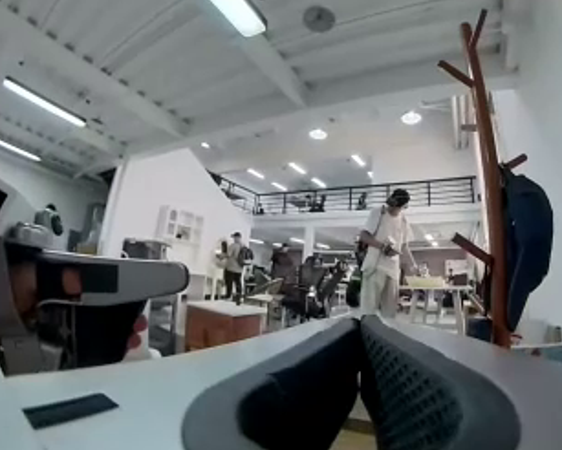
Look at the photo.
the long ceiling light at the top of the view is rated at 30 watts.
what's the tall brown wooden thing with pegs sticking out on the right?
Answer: a coat rack
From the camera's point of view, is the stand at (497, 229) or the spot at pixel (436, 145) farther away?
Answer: the spot at pixel (436, 145)
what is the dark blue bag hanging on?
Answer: the dark blue bag is hanging on the wooden coat rack.
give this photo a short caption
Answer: robot gripper's view of a busy open workspace
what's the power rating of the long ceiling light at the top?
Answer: it's rated at 30 watts.
